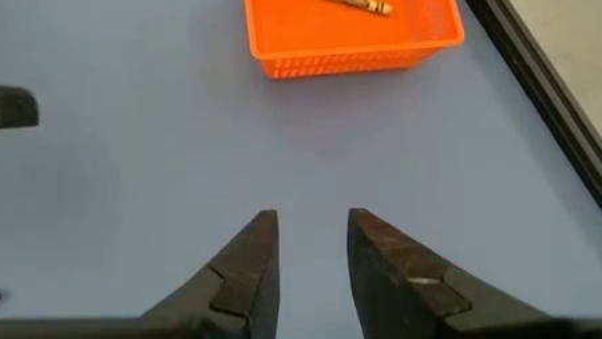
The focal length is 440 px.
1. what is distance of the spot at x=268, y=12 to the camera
About 36.2 cm
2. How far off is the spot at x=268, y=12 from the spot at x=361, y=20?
About 8.0 cm
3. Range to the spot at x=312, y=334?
About 30.2 cm
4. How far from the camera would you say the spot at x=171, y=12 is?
About 35.5 cm
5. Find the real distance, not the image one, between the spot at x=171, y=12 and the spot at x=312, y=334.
About 27.7 cm
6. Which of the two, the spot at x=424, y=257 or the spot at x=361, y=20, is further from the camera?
The spot at x=361, y=20
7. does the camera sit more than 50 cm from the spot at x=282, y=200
No
